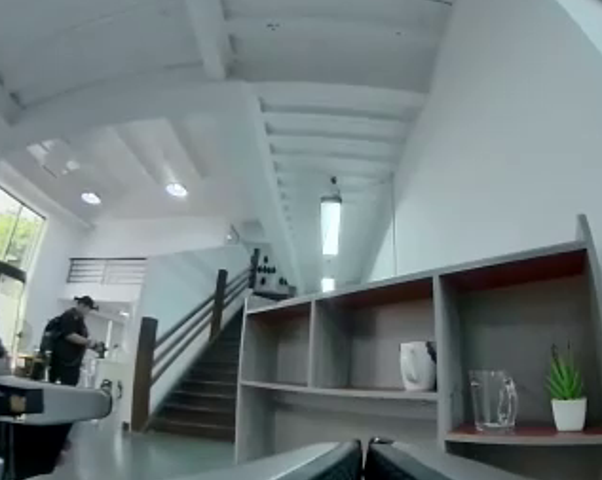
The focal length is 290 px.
Query: What depth does the camera see the point at x=276, y=274 at, in metres?
Result: Depth: 4.65 m.
Query: Estimate the camera's range to the point at x=166, y=162. Report lengths in metres.
Result: 3.20 m or so.
Query: Of the point at x=357, y=74 and the point at x=268, y=97, which has the smaller depth?
Result: That would be the point at x=357, y=74.
